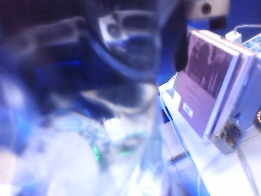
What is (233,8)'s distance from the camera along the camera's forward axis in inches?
24.25

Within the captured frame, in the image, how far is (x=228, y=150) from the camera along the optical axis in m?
0.483

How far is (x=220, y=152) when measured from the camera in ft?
1.660
